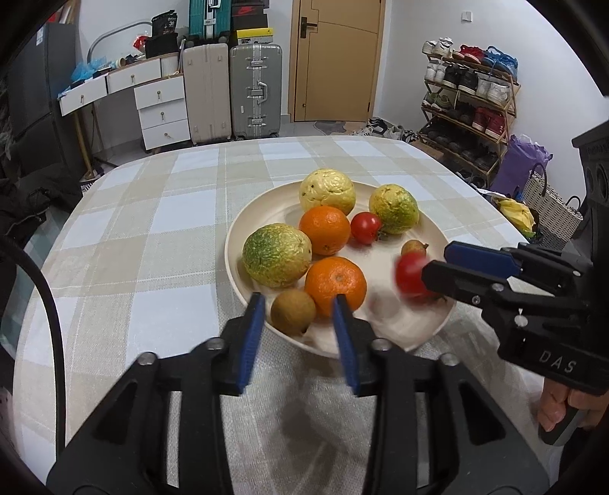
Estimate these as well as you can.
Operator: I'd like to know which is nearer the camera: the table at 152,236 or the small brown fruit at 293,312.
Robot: small brown fruit
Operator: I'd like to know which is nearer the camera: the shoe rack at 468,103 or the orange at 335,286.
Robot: orange
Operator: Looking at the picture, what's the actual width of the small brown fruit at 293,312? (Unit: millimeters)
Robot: 26
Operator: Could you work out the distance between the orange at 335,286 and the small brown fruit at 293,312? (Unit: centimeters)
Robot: 3.0
